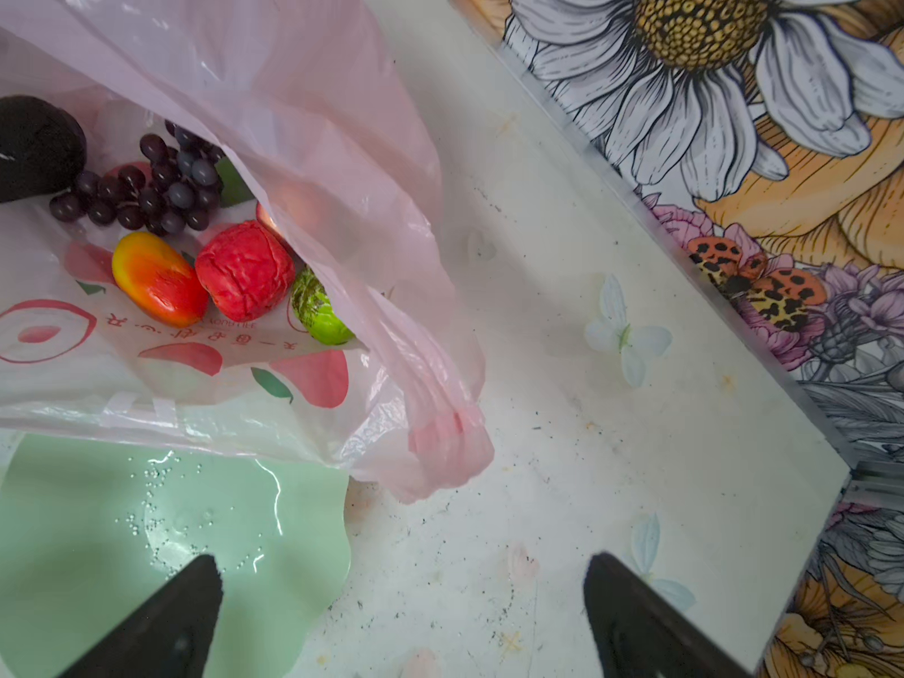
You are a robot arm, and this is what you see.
Which half, bottom or top, does the pale green dish located at column 106, row 514 occupy after the frame is given a three-quarter turn clockwise? bottom
Which side of the pale green dish located at column 106, row 514 would you tap to send it toward the middle of the picture, right or left? left
